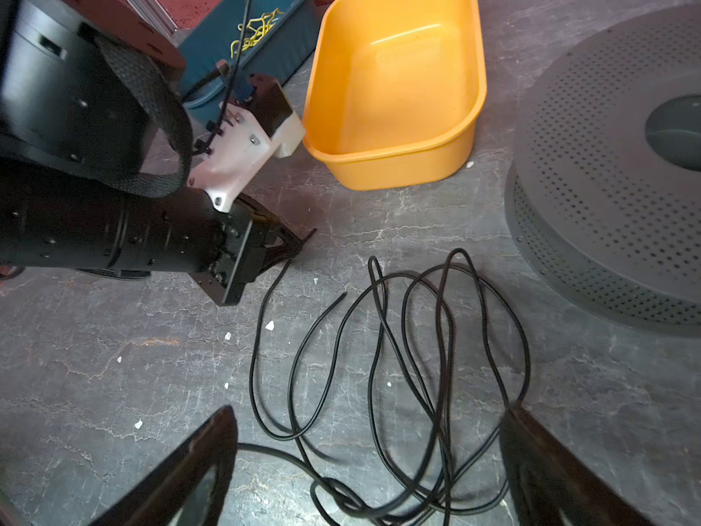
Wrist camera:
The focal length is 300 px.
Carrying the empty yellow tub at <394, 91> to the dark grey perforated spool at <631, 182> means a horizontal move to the right in the frame.
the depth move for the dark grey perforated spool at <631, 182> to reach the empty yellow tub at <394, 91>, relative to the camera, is farther
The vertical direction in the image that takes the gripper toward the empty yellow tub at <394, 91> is up.
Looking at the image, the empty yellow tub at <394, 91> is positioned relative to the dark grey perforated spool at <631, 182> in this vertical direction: up.
